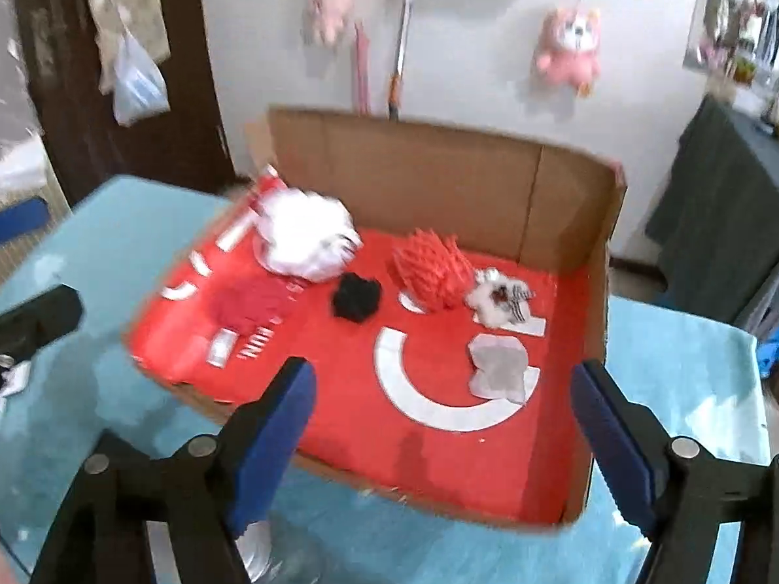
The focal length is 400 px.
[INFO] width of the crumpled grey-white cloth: 4.2 cm.
